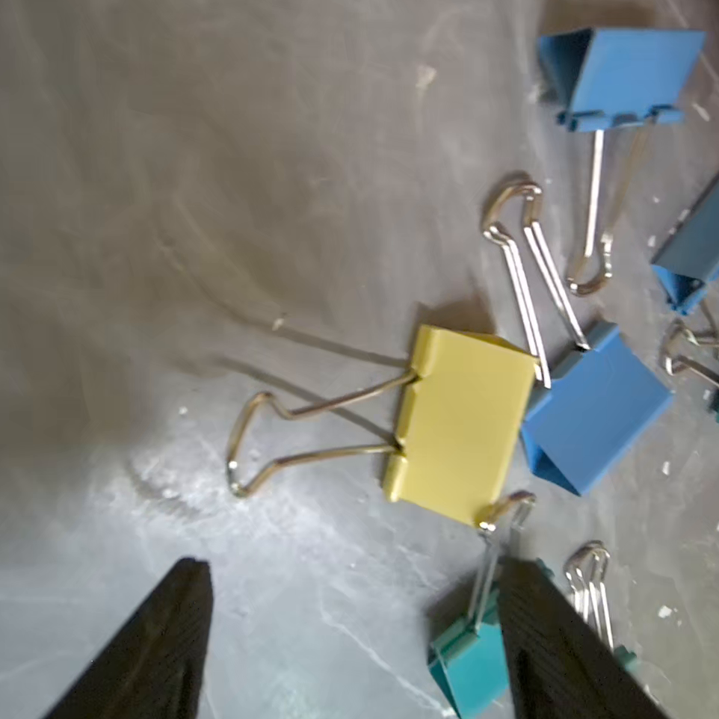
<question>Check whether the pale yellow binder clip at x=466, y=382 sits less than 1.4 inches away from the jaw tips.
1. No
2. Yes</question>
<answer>1.</answer>
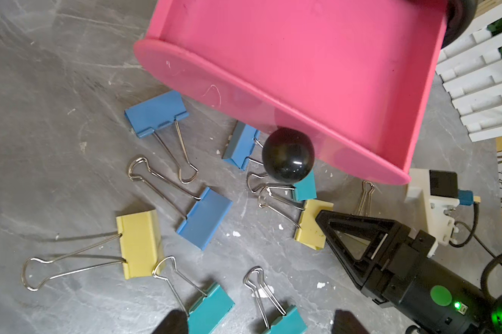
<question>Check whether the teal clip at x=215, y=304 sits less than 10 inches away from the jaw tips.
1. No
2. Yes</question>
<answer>2.</answer>
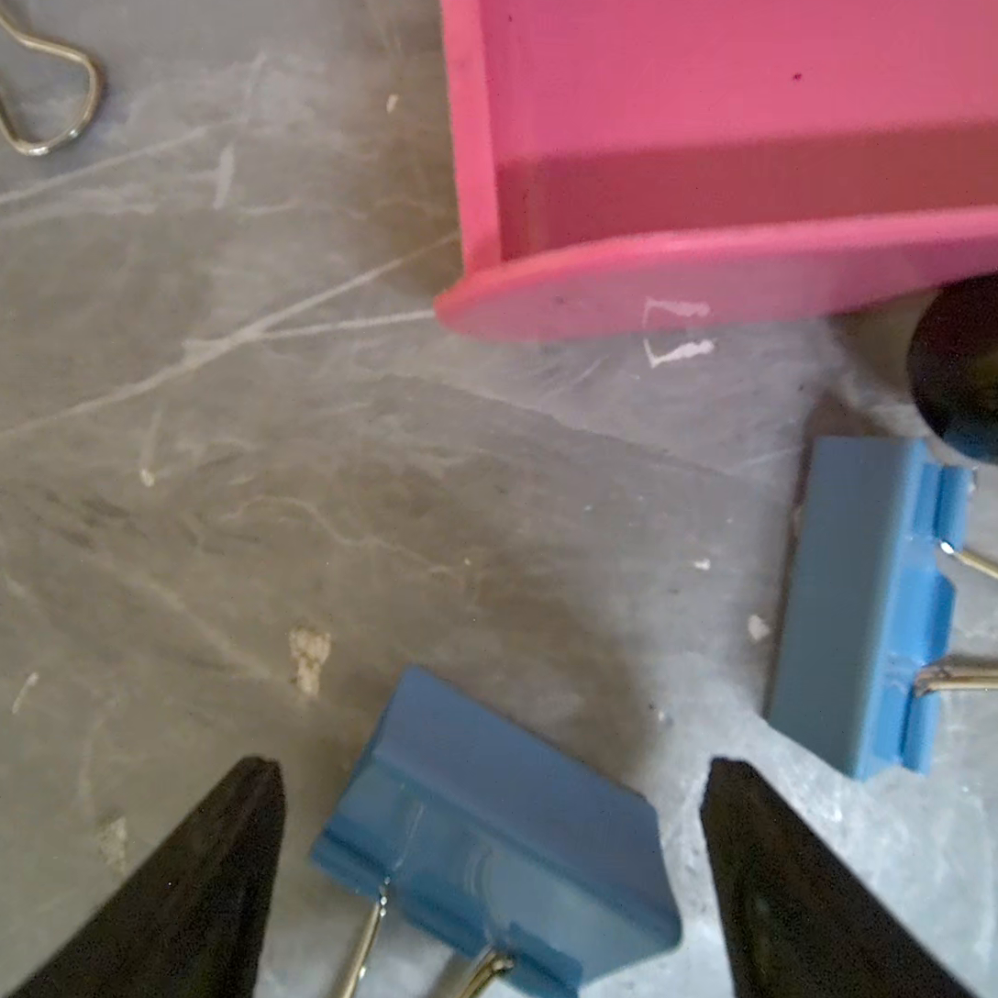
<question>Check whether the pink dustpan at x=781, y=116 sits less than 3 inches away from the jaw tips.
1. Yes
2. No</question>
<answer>2.</answer>
